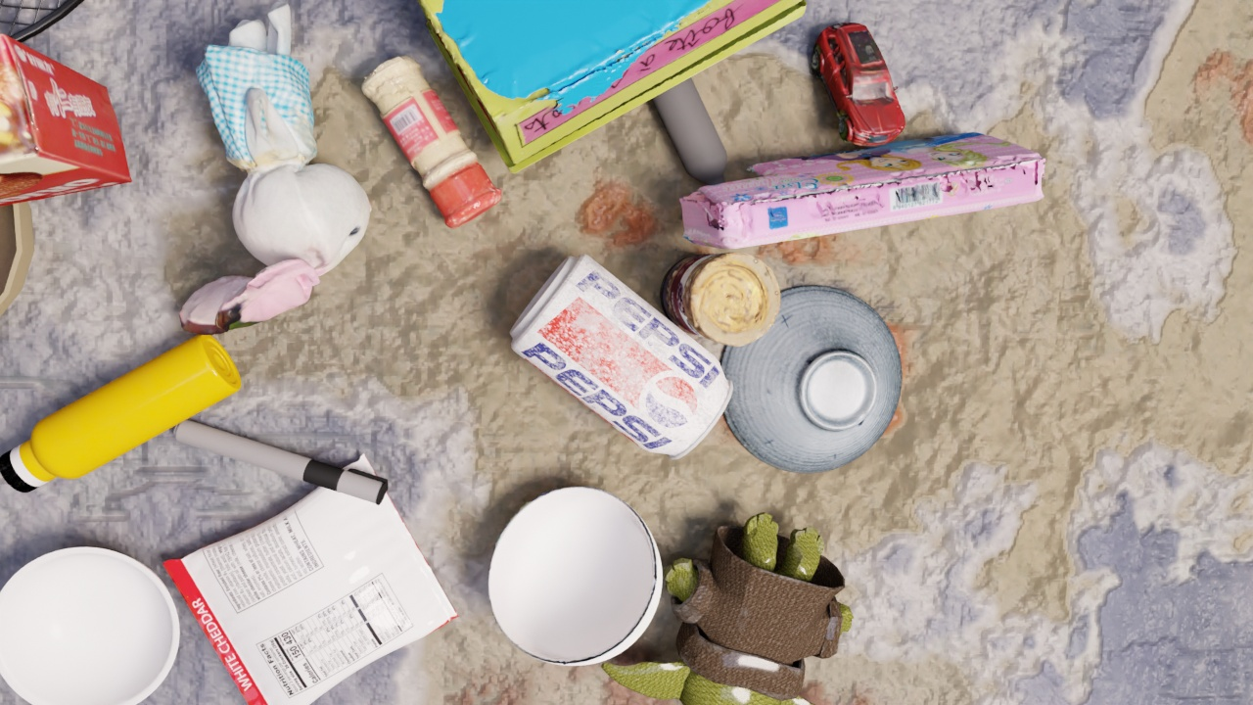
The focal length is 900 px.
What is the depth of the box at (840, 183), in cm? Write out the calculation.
Edge pixels: (681, 215), (1043, 160)
Actual size ≈ 23.7 cm
Size in pixels = √((1043 − 681)² + (215 − 160)²) = 366 px
Depth = focal length × actual size ÷ size in pixels = 900 × 23.7 ÷ 366 = 58.3 cm
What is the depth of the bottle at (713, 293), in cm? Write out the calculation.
Edge pixels: (660, 298), (780, 298)
Actual size ≈ 7.8 cm
Size in pixels = 780 − 660 = 120 px
Depth = focal length × actual size ÷ size in pixels = 900 × 7.8 ÷ 120 = 58.5 cm
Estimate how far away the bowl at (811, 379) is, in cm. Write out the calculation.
Edge pixels: (811, 285), (811, 472)
Actual size ≈ 12.9 cm
Size in pixels = 472 − 285 = 187 px
Depth = focal length × actual size ÷ size in pixels = 900 × 12.9 ÷ 187 = 62.1 cm
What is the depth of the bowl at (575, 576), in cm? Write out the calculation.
Edge pixels: (575, 486), (575, 666)
Actual size ≈ 12.0 cm
Size in pixels = 666 − 486 = 180 px
Depth = focal length × actual size ÷ size in pixels = 900 × 12.0 ÷ 180 = 60.0 cm
